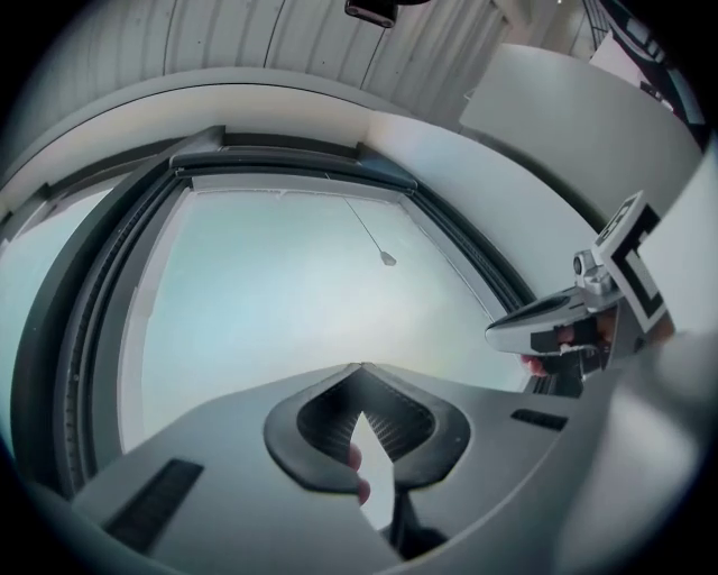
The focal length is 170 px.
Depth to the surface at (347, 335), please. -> That's 258 millimeters.
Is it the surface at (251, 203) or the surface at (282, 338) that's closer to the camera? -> The surface at (282, 338).
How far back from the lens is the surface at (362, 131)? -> The depth is 964 millimeters.
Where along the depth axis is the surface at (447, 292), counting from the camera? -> It's about 411 millimeters away.
